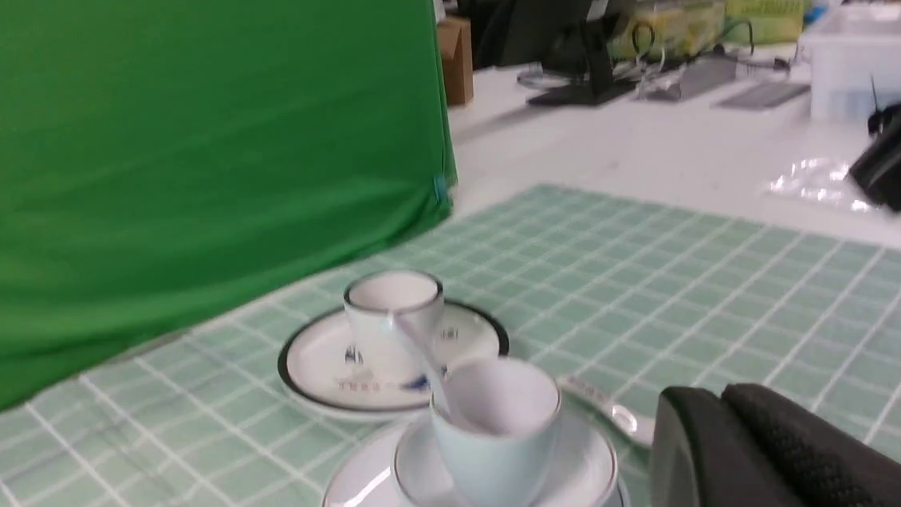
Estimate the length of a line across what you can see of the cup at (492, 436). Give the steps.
Physical size: about 6.6 cm
Opposite edges: (434, 436), (557, 436)
Apparent size = 557 - 434 = 123 px
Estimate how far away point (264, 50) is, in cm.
70.8
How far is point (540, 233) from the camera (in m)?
0.86
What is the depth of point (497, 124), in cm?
139.3
